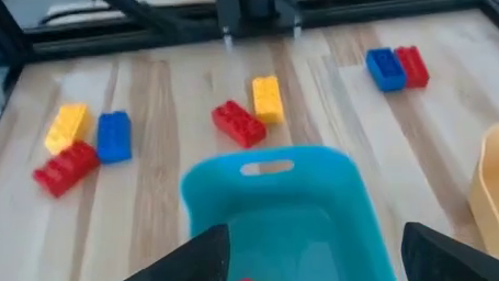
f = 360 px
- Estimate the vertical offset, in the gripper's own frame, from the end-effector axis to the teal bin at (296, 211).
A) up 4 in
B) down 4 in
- B
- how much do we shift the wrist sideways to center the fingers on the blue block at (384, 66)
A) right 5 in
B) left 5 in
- A
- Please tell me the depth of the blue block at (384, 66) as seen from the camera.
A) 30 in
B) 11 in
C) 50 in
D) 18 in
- D
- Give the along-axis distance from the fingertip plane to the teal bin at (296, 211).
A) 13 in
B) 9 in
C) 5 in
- B
